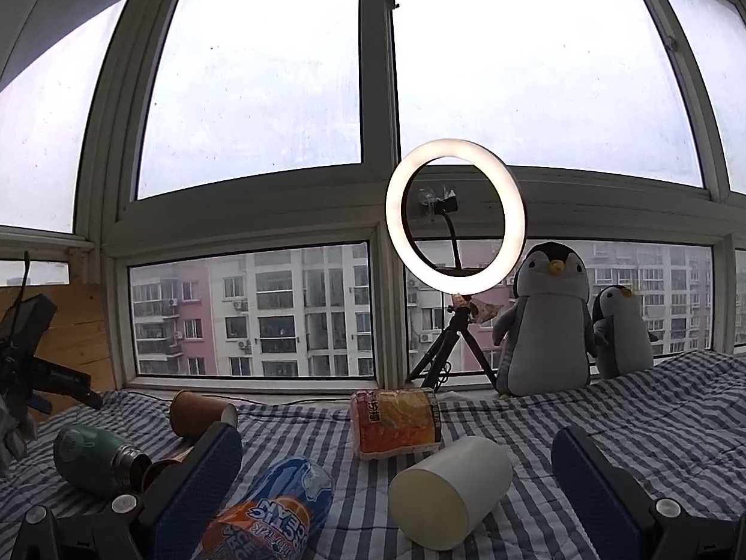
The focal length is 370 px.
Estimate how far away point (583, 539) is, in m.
0.235
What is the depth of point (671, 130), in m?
0.717
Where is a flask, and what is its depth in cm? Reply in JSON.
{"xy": [93, 458], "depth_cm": 27.4}
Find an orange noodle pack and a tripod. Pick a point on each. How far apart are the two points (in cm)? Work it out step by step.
Orange noodle pack: at (397, 422), depth ≈ 41.2 cm
Tripod: at (454, 226), depth ≈ 67.4 cm
Gap in the image plane ≈ 30.8 cm
Depth gap = 67.4 - 41.2 = 26.2 cm
Total distance = √(gap in the image plane² + depth gap²) = √(30.8² + 26.2²) = 40.4 cm
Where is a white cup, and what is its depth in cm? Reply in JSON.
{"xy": [451, 494], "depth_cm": 24.7}
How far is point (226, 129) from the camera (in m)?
0.723
